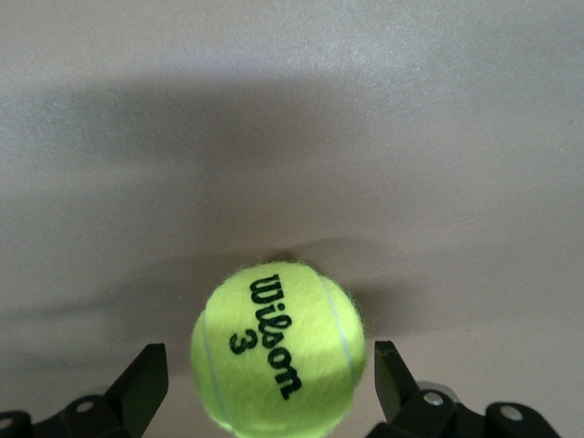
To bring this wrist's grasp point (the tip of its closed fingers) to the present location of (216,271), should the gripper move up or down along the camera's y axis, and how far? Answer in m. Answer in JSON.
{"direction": "up", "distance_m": 0.036}

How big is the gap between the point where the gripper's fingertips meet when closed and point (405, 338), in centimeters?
6.8

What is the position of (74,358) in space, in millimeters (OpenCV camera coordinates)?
(-112, 70, 178)

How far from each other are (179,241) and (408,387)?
0.109 m

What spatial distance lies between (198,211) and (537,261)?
0.157 metres

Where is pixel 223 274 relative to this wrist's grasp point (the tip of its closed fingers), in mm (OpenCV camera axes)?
(-22, -35, 0)

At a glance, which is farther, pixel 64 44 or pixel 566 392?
pixel 566 392

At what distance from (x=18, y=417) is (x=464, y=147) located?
0.580 feet

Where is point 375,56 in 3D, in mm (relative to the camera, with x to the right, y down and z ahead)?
(31, -63, 134)

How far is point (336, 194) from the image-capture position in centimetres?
15.2

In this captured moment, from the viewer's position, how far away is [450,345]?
0.587 feet

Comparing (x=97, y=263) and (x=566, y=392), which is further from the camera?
(x=566, y=392)

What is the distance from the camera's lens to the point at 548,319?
17.5 cm

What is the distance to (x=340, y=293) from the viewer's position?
0.140m

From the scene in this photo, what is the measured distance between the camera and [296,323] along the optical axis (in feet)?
0.388

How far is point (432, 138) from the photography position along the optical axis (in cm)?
14.4

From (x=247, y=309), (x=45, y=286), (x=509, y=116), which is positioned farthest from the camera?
(x=45, y=286)

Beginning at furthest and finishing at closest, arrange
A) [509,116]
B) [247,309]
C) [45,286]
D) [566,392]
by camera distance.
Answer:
[566,392] > [45,286] > [509,116] > [247,309]

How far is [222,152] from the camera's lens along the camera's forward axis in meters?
0.145

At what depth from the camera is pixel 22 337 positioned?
174 mm

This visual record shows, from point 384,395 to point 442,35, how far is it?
138 millimetres

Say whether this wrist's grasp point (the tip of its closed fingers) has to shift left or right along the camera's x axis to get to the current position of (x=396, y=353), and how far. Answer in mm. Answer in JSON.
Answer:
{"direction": "right", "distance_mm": 50}

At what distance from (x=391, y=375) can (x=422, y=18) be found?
0.130 metres

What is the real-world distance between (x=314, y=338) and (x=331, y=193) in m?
0.062

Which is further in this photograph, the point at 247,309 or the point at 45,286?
the point at 45,286

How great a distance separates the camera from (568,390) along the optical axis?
7.48 inches

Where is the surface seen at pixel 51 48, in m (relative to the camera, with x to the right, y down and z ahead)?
(-0.091, -0.064, 0.131)
